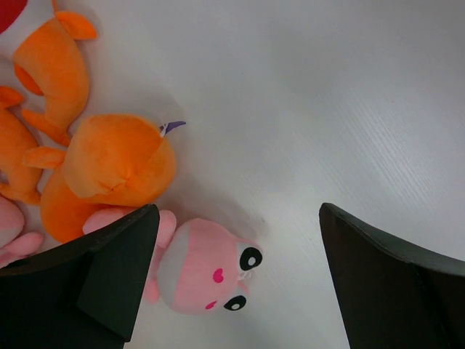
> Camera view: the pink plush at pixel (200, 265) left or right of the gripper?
left
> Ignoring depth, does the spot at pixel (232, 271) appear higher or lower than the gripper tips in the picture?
lower
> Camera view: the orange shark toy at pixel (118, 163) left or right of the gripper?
left
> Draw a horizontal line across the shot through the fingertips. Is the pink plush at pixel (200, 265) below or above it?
below
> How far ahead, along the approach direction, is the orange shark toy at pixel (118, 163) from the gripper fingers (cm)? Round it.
around 11 cm
